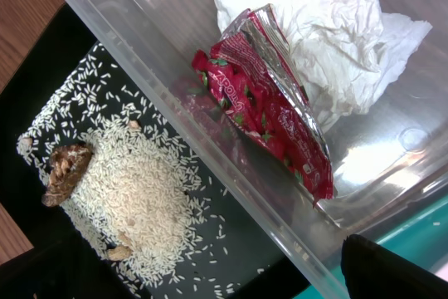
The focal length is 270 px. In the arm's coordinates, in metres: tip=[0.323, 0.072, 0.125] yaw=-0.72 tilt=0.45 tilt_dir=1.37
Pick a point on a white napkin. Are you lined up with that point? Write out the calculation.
White napkin: pixel (355, 42)
Where the gripper would land: (250, 181)
Gap right in the image ≈ 0.066 m
Gap up in the image ≈ 0.095 m
Image right, in the arm's axes = (cos(yaw), sin(yaw)) = (cos(-0.72), sin(-0.72)) = (0.752, -0.659)
Image up, in the arm's axes = (-sin(yaw), cos(yaw)) = (0.659, 0.752)
Move = gap right · image right + gap up · image up = 0.066 · (0.752, -0.659) + 0.095 · (0.659, 0.752) = (0.112, 0.028) m
New position = tip + move = (0.323, 0.072) + (0.112, 0.028) = (0.435, 0.100) m
Length of the move = √(0.112² + 0.028²) = 0.115 m
Lined up (within 0.02 m)? 0.115 ≥ 0.02, so no
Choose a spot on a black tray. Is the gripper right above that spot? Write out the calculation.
Black tray: pixel (65, 42)
Where the gripper would land: (250, 181)
Gap right in the image ≈ -0.156 m
Gap up in the image ≈ 0.114 m
Image right, in the arm's axes = (cos(yaw), sin(yaw)) = (cos(-0.72), sin(-0.72)) = (0.752, -0.659)
Image up, in the arm's axes = (-sin(yaw), cos(yaw)) = (0.659, 0.752)
Move = gap right · image right + gap up · image up = -0.156 · (0.752, -0.659) + 0.114 · (0.659, 0.752) = (-0.042, 0.189) m
New position = tip + move = (0.323, 0.072) + (-0.042, 0.189) = (0.281, 0.261) m
Length of the move = √((-0.042)² + 0.189²) = 0.194 m
Lined up (within 0.02 m)? 0.194 ≥ 0.02, so no
